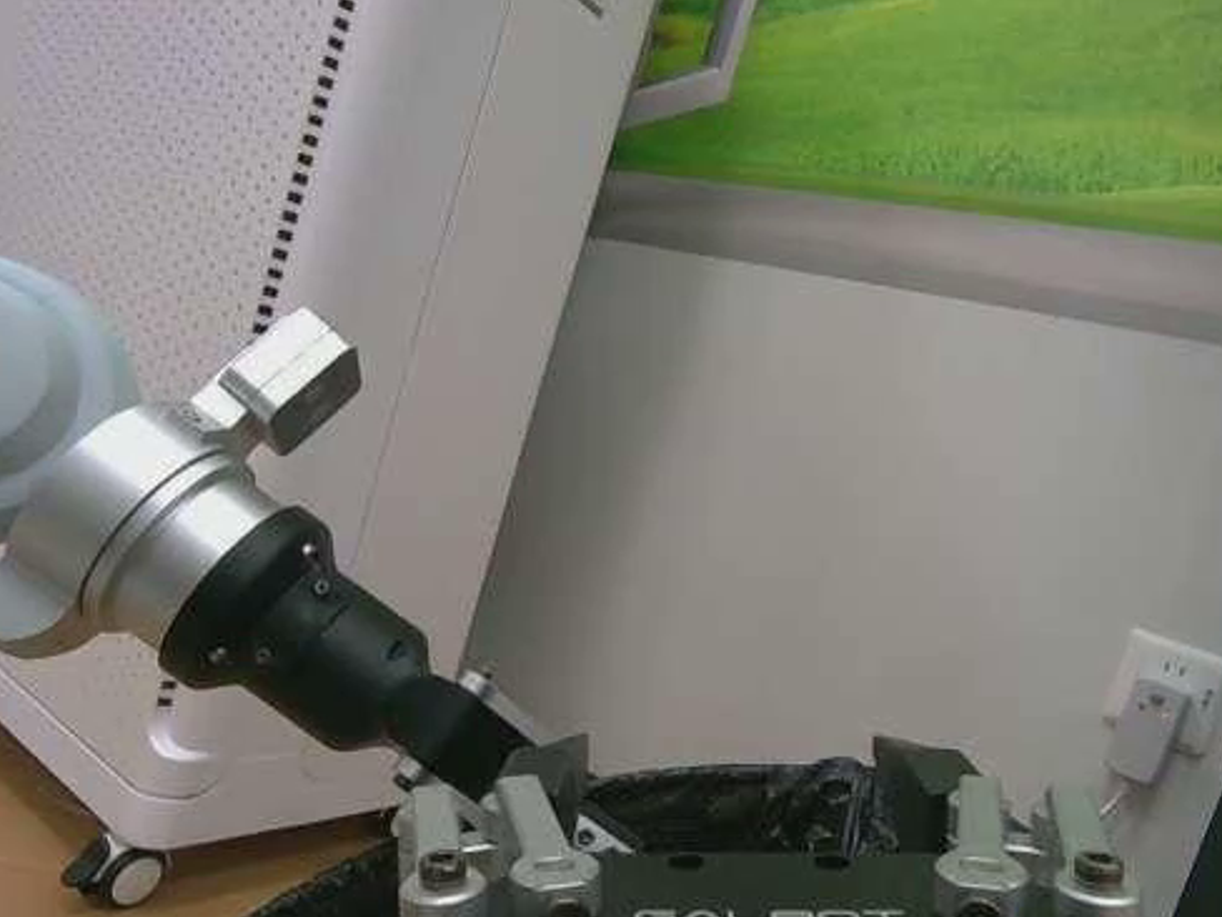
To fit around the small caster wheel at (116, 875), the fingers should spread 2.5 in.
